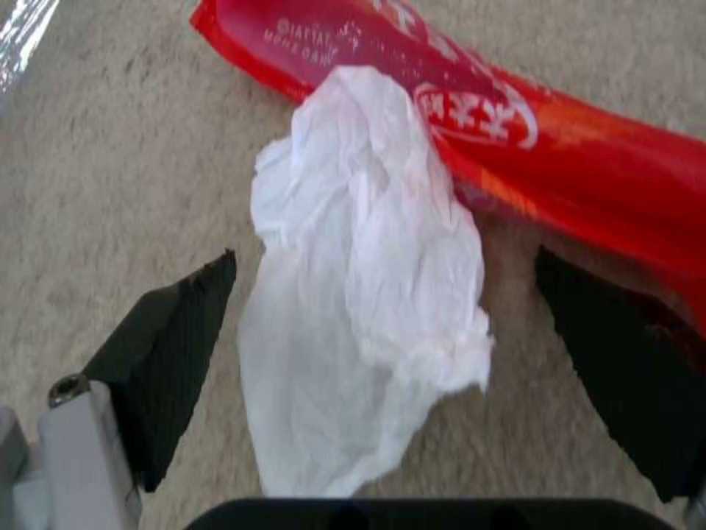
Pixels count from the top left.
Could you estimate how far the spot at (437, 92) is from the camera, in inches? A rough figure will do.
I'd say 5 inches.
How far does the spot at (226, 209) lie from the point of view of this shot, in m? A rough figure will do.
The depth is 0.15 meters.
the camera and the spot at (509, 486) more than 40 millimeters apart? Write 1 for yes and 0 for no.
1
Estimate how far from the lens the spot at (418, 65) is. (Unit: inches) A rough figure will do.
Around 5 inches.
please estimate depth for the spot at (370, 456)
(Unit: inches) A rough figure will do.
The camera is 4 inches from the spot at (370, 456).
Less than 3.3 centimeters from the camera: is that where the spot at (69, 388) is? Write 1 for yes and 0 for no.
0
